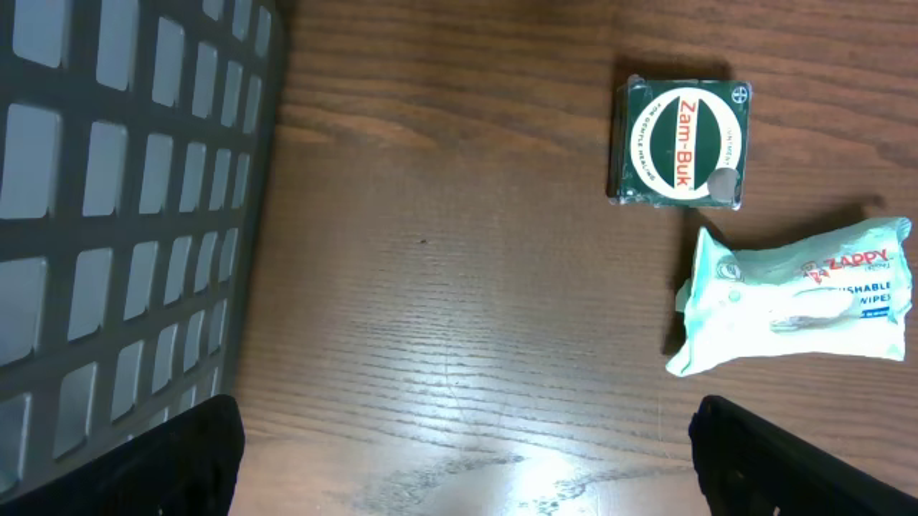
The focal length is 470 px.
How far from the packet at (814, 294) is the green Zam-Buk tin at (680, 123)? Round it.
11cm
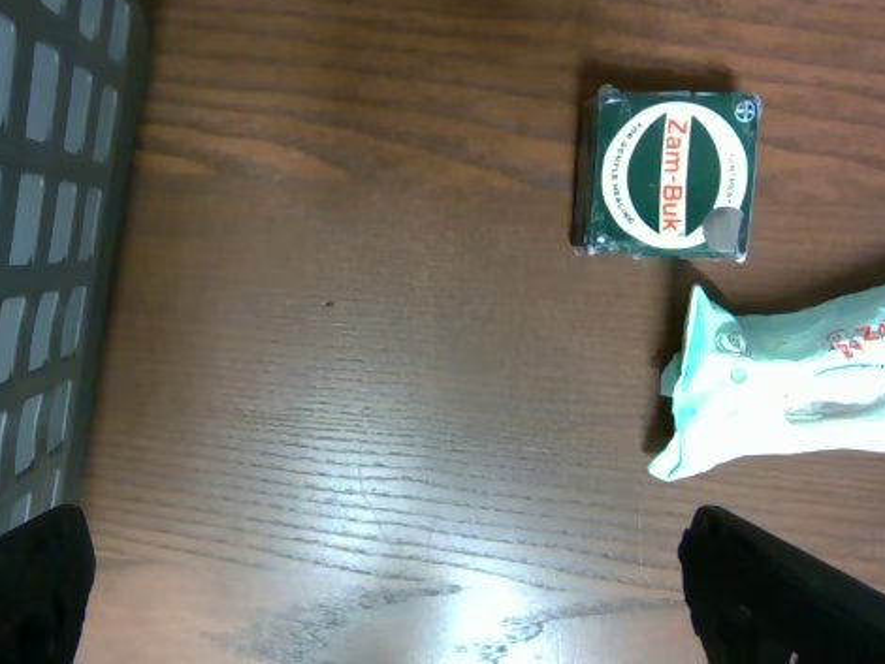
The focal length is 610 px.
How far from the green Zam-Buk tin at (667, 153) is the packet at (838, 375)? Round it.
10cm
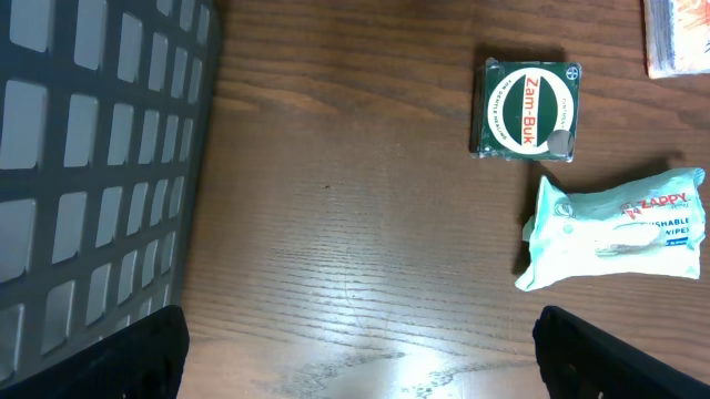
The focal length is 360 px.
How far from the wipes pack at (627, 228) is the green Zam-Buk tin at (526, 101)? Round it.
10cm
